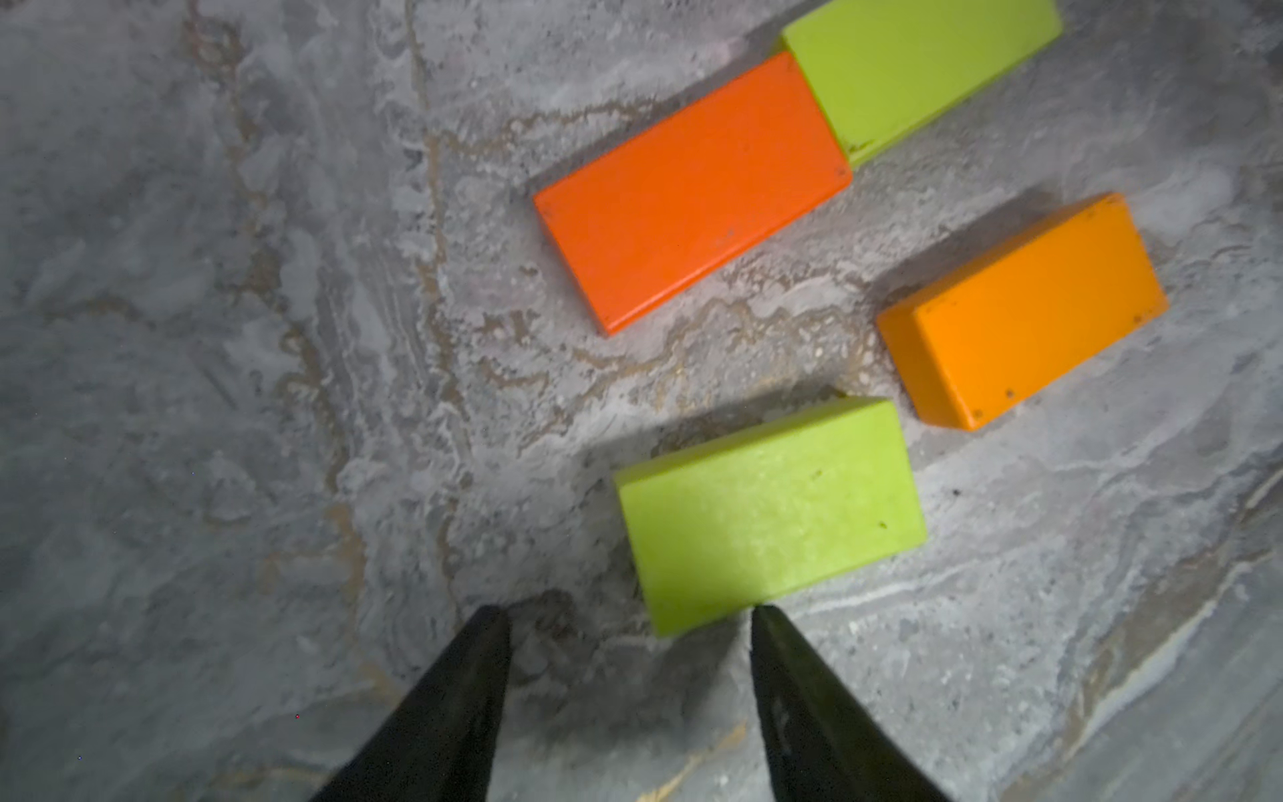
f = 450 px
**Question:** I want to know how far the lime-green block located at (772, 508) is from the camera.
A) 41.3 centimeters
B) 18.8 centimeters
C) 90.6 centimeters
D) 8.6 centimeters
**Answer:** D

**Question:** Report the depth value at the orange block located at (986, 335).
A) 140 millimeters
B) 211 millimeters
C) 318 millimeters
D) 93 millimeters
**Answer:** D

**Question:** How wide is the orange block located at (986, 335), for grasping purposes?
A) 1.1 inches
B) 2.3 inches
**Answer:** A

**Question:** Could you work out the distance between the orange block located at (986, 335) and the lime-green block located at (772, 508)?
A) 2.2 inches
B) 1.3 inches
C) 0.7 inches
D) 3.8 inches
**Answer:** A

